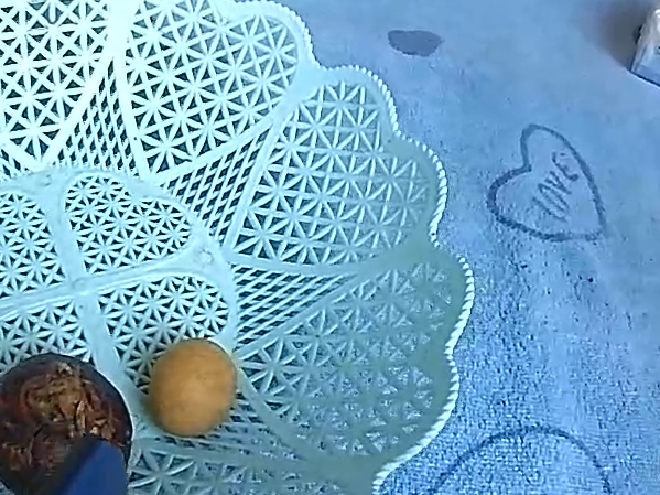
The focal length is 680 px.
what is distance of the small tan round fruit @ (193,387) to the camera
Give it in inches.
~6.9 inches
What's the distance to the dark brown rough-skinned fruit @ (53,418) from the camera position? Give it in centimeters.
~14.6 centimeters
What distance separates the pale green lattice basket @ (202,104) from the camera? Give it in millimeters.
~239 millimeters
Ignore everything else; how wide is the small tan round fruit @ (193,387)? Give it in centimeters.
~2.5 centimeters
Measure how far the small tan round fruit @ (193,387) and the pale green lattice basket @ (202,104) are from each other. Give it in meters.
~0.113 meters
